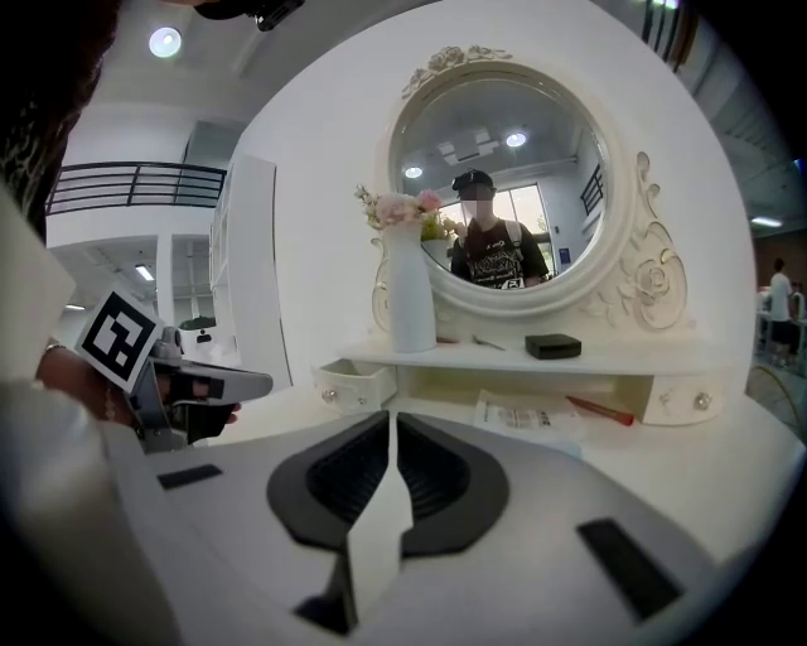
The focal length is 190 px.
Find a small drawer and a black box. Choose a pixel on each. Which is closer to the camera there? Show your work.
Small drawer: pixel (348, 386), depth ≈ 28.8 cm
Black box: pixel (547, 346), depth ≈ 20.7 cm
Compare the depths: 20.7 < 28.8
Closer to the camera: black box
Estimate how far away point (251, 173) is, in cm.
71.9
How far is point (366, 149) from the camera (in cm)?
43.5
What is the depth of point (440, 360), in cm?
28.2
